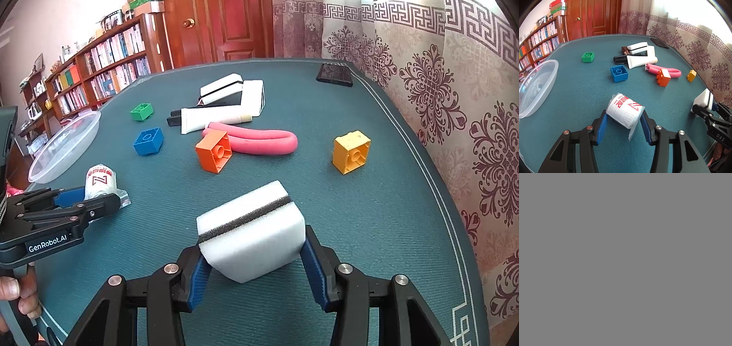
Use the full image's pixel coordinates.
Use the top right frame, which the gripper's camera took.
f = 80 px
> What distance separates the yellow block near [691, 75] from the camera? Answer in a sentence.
The depth of the yellow block near [691, 75] is 194 mm.
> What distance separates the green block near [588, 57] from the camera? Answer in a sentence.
The depth of the green block near [588, 57] is 211 mm.
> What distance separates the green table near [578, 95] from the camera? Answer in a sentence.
The depth of the green table near [578, 95] is 154 mm.
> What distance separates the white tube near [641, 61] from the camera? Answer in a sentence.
The depth of the white tube near [641, 61] is 220 mm.
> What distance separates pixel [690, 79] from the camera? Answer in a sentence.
The depth of pixel [690, 79] is 204 mm.
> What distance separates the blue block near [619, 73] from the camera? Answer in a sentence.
The depth of the blue block near [619, 73] is 175 mm.
